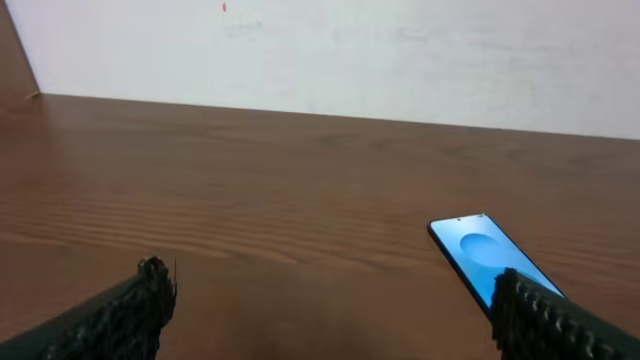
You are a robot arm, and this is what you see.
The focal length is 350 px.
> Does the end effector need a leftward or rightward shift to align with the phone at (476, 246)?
right
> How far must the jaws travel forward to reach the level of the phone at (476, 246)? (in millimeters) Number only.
202
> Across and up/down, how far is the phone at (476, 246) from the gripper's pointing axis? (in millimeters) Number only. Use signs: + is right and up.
141, -147
